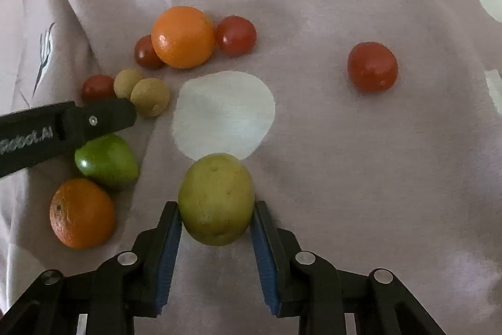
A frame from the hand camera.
Question: To get to the tomato near (x=372, y=63) in this view, which way must the yellow-green fruit near (x=217, y=190) slide, left or right?
Answer: right

Question: Ignoring left and right, is the tomato near (x=372, y=63) up or down from the yellow-green fruit near (x=217, y=190) in the picture?
Answer: up

Question: Is the yellow-green fruit near (x=217, y=190) thinner than 6 cm across? Reply YES or NO.
Answer: YES

